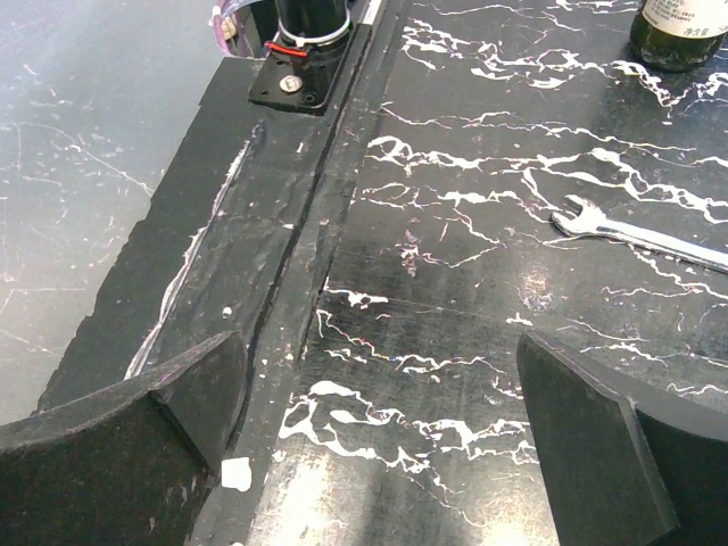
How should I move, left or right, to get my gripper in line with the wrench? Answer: right
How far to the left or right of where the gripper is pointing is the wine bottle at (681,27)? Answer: 23.8 centimeters right
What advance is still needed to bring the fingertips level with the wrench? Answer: 17.1 centimeters
